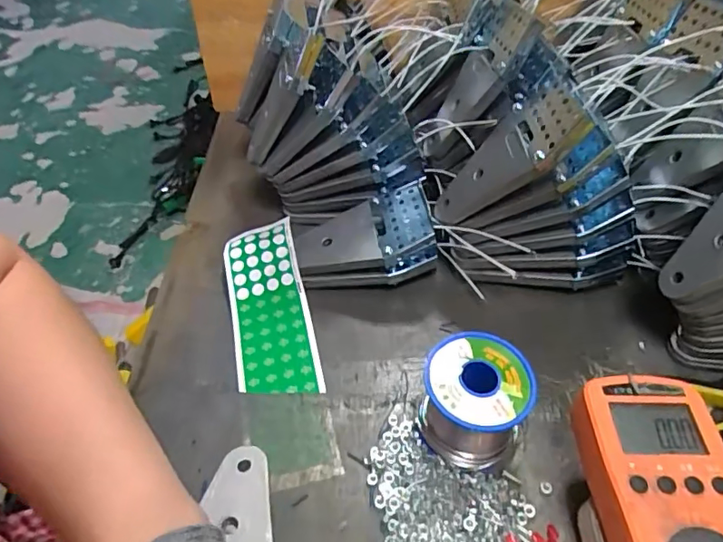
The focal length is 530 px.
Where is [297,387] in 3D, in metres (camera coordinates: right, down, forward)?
(-0.047, 0.084, 0.389)

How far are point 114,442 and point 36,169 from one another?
7.213ft

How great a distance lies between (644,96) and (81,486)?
1.534 feet

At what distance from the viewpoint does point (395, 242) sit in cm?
41.6

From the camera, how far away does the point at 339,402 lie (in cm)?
38.0

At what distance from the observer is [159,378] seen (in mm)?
401

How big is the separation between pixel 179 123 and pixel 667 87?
2.026 m

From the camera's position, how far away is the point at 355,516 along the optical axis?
327 millimetres

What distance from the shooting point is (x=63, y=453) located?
25.5cm

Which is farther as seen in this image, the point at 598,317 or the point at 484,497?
the point at 598,317

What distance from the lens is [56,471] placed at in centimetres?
25.0

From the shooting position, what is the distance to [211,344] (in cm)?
41.7

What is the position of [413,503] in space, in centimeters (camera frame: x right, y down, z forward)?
(3.1, 14.0, 32.6)

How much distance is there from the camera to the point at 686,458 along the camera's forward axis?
0.277 m

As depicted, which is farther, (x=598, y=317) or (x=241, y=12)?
(x=241, y=12)

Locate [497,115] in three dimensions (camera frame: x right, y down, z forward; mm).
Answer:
(108, -125, 413)

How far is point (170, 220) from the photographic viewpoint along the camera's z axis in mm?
1747

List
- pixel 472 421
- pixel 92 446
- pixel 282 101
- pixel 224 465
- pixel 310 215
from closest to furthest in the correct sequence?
1. pixel 92 446
2. pixel 472 421
3. pixel 224 465
4. pixel 282 101
5. pixel 310 215

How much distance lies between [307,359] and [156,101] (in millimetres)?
2397

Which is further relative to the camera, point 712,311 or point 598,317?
point 598,317

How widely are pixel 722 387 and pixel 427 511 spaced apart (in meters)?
0.223

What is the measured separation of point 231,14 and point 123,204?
1399 mm

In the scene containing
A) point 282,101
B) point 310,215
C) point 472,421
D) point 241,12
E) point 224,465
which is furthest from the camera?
point 241,12
